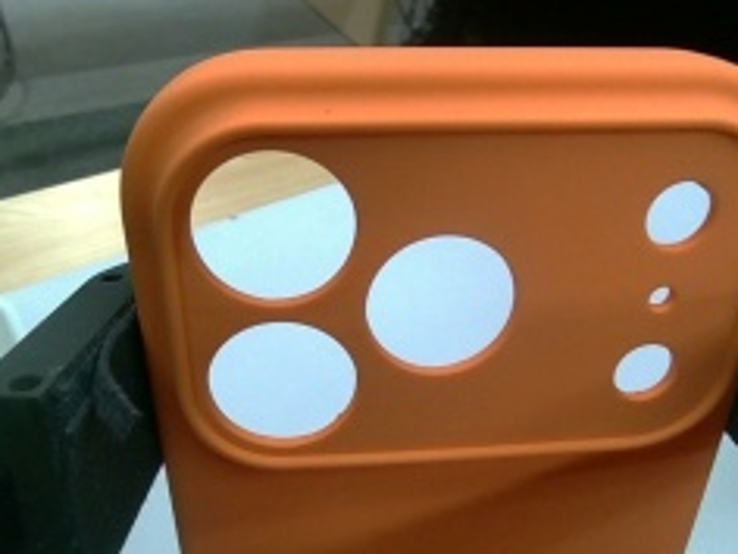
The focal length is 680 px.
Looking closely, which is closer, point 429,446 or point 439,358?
point 429,446

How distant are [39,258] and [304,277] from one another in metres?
0.172

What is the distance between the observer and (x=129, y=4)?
2006mm

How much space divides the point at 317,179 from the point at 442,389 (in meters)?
0.490

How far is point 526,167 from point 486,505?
39mm

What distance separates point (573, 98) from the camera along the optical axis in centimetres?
6.1

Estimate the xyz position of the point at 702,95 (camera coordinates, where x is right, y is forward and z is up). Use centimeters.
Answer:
(3.0, 6.1, 1.7)

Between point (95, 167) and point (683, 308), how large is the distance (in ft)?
5.186

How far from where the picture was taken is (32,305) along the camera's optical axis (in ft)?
1.284

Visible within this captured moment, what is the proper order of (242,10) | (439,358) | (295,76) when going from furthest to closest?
(242,10) > (439,358) > (295,76)

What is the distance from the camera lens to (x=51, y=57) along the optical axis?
1755 millimetres

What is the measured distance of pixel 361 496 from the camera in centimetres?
7.5

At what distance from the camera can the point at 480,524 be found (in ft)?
0.259

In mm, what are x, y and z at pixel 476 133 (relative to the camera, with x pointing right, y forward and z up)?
(10, 61, 13)

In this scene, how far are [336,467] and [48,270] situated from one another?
16.37 inches

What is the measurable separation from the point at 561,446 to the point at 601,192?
0.095ft

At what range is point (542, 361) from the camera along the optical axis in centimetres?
7.1

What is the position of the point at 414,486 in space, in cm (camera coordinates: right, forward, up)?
(0.5, 7.5, -2.3)

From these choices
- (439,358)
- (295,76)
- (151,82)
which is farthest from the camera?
(151,82)

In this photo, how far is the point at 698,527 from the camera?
370 mm

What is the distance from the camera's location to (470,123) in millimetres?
60

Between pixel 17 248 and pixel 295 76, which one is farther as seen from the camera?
pixel 17 248

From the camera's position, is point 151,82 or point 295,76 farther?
point 151,82
